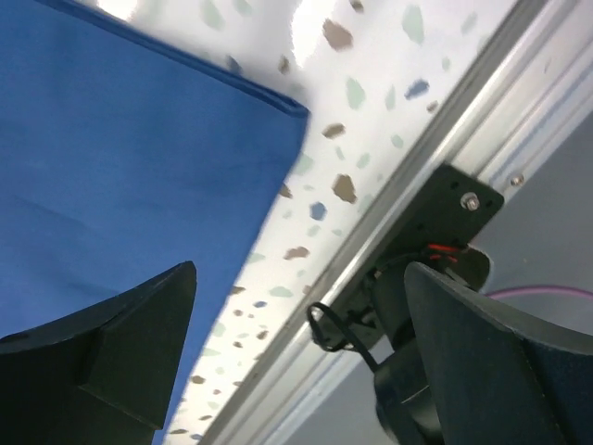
Query: Would a move to the left bring the gripper in line with the royal-blue cloth seen at (146, 159)?
Result: yes
Query: how far ahead of the gripper tips is the royal-blue cloth seen at (146, 159) along its axis
Give it in inches.
Result: 3.4 inches
